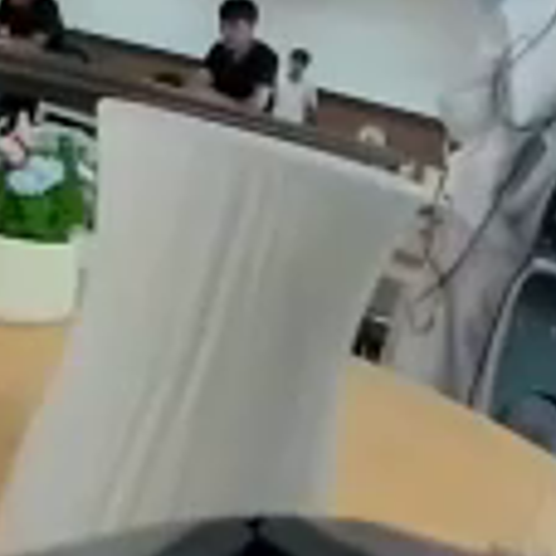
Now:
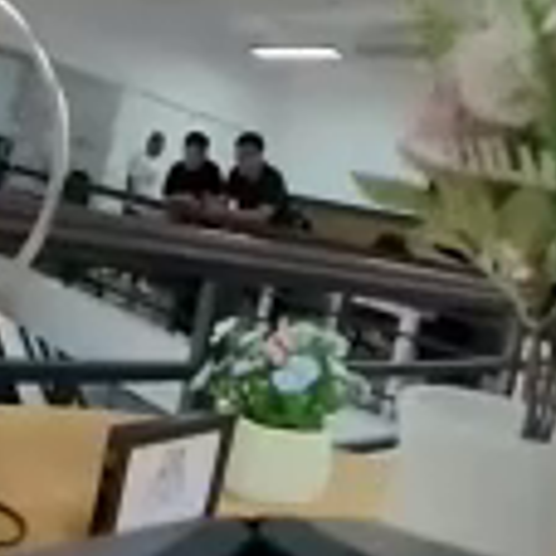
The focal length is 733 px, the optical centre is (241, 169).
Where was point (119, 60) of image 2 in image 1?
out of view
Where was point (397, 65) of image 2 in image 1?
out of view
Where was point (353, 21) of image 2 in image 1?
out of view
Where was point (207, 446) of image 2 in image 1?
out of view
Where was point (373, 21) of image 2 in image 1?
out of view
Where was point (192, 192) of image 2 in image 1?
out of view
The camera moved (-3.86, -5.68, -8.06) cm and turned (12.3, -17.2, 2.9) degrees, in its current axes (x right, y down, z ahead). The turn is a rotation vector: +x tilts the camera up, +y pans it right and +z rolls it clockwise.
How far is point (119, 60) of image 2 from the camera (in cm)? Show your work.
In image 1: out of view, so can't triangulate
Depth by eye ≈ 669.1 cm
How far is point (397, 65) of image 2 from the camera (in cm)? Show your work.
In image 1: out of view, so can't triangulate
Depth by eye ≈ 645.2 cm
